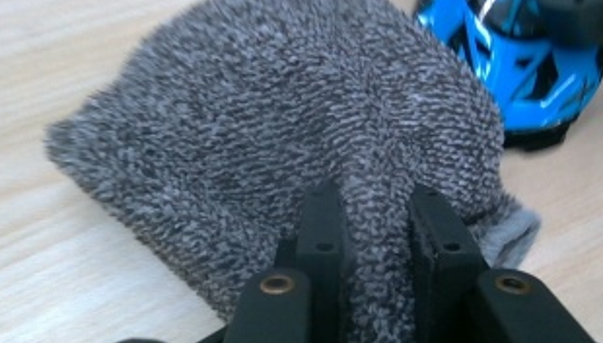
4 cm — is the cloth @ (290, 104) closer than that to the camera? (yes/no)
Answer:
no
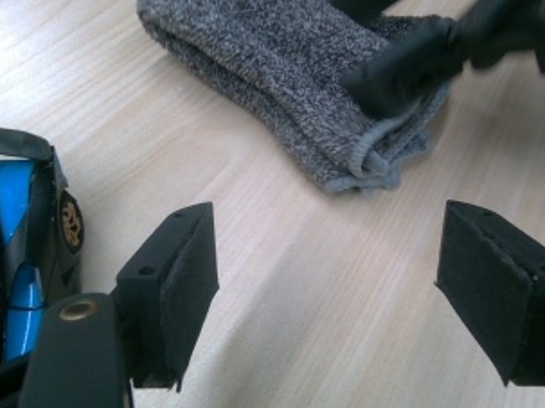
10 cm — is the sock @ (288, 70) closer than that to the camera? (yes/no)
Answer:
no
